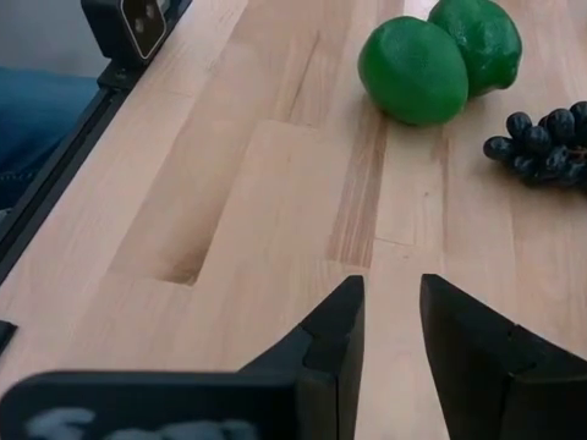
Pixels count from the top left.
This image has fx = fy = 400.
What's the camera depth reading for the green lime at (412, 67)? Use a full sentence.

The camera is separated from the green lime at (412, 67) by 25.8 cm.

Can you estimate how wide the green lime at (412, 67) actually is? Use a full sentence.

The real width of the green lime at (412, 67) is roughly 6.6 cm.

